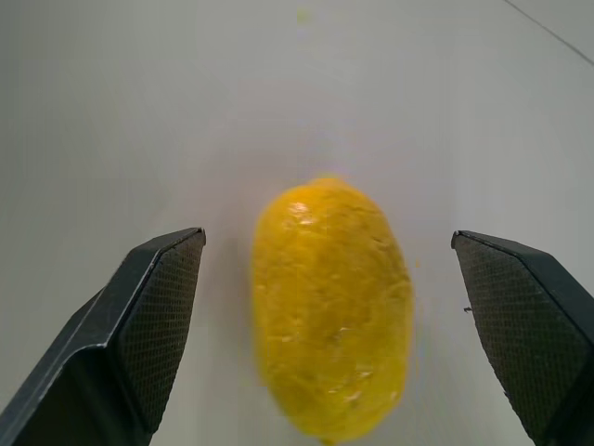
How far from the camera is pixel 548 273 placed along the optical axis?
6.9cm

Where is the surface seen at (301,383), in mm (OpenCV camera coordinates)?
(2, 38, 87)

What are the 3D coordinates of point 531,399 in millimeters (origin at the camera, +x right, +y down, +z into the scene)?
(45, 33, 69)

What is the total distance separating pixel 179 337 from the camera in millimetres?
82

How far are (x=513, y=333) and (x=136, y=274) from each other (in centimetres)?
7.5

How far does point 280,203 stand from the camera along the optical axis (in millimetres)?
103

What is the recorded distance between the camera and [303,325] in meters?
0.090

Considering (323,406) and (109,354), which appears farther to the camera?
(323,406)

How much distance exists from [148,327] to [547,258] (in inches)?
3.09

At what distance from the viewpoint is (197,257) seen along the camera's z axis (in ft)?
0.298

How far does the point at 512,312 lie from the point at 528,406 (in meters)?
0.018

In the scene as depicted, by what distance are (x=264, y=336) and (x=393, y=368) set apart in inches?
1.35

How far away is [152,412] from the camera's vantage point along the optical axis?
0.067 meters

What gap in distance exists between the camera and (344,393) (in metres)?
0.087

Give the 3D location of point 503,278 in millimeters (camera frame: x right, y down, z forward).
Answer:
(46, 12, 78)

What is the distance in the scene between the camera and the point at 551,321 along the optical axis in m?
0.063

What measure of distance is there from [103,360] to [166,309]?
0.061 ft

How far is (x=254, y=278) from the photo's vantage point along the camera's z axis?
9.9 centimetres

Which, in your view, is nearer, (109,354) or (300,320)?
(109,354)

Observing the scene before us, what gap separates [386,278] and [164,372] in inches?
2.38

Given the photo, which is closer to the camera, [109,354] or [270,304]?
[109,354]
